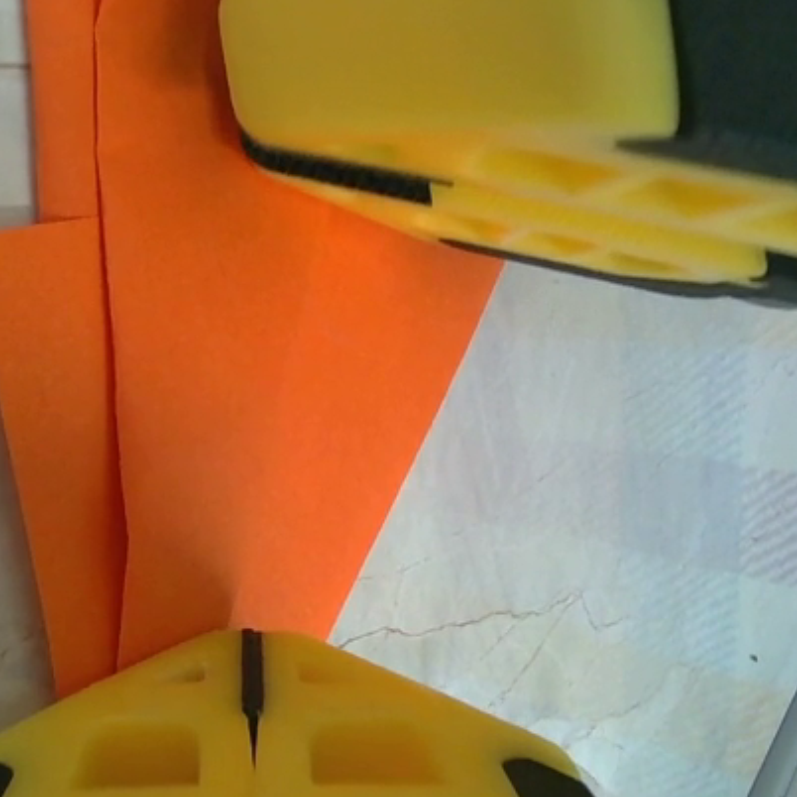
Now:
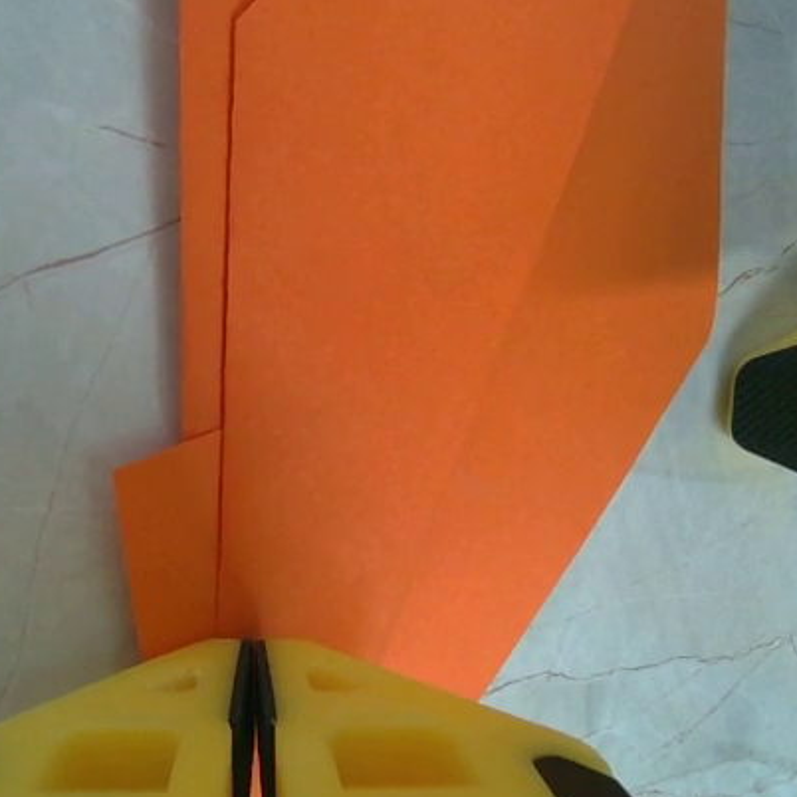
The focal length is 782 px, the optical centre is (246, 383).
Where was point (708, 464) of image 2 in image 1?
[509, 418]
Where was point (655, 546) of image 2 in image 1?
[471, 497]
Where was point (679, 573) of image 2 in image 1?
[492, 527]
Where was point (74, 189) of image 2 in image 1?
out of view
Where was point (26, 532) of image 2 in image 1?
out of view
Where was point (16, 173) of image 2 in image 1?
out of view
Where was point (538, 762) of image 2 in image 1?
on the gripper
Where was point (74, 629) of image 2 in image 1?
out of view
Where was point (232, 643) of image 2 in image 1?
on the gripper
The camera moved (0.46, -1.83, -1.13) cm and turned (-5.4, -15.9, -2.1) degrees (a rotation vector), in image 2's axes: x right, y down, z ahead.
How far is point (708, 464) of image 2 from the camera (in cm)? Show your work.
Match in image 1: (509, 418)
Lens distortion: small
Corrected for the turn = (509, 418) rotated by (5.4, 15.9, 2.1) degrees = (783, 359)
Parallax in y = 359 - 464 = -105 px
Pixels from centre = 359 - 383 = -24 px
Depth = (focal length · move down - pixels from centre · move ahead) / parallax = (782 · (-1.83) - (-24) · (-1.13)) / (-105) = (-1431.06 - 27.12) / (-105) = -1458.18 / (-105) = 13.9 cm
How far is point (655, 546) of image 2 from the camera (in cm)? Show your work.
Match in image 1: (471, 497)
Lens distortion: small
Corrected for the turn = (471, 497) rotated by (5.4, 15.9, 2.1) degrees = (726, 445)
Parallax in y = 445 - 546 = -101 px
Pixels from centre = 445 - 383 = 62 px
Depth = (focal length · move down - pixels from centre · move ahead) / parallax = (782 · (-1.83) - 62 · (-1.13)) / (-101) = (-1431.06 - (-70.06)) / (-101) = -1361 / (-101) = 13.5 cm
